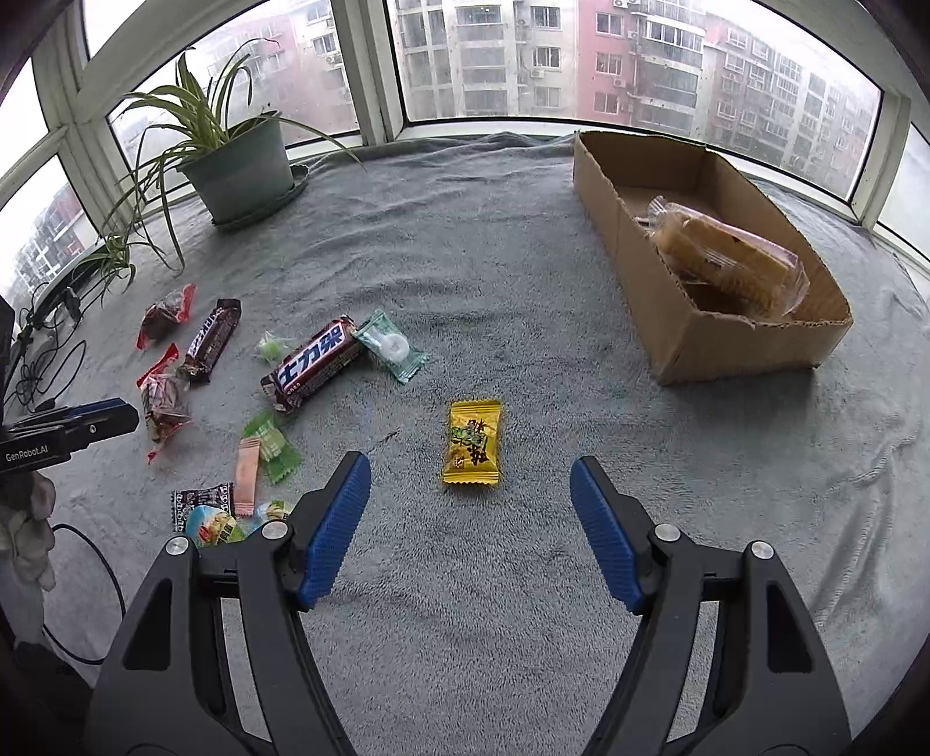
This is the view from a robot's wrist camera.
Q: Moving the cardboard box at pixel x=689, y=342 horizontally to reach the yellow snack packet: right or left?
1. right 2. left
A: 2.
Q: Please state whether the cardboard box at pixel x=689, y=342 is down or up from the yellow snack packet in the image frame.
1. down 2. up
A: 2.
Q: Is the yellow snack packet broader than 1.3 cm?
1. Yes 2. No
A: 1.
